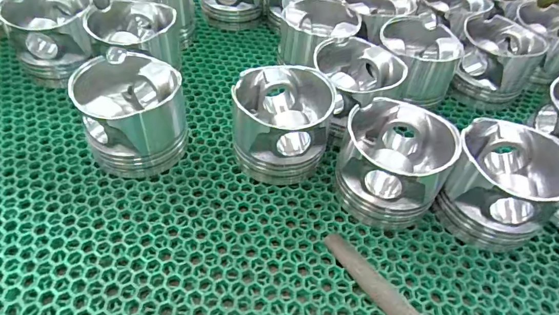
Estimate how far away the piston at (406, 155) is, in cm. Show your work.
Edges: (397, 100), (397, 229)
True size ≈ 11.1 cm
Size in pixels = 229 - 100 = 129 px
Focal length ≈ 400 px
Distance = focal length × true size / size in pixels = 400 × 11.1 / 129 = 34.4 cm
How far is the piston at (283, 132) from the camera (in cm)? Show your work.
Edges: (283, 65), (283, 185)
True size ≈ 10.9 cm
Size in pixels = 185 - 65 = 120 px
Distance = focal length × true size / size in pixels = 400 × 10.9 / 120 = 36.3 cm
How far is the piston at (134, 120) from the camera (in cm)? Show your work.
Edges: (125, 49), (125, 177)
True size ≈ 11.5 cm
Size in pixels = 177 - 49 = 128 px
Distance = focal length × true size / size in pixels = 400 × 11.5 / 128 = 35.9 cm
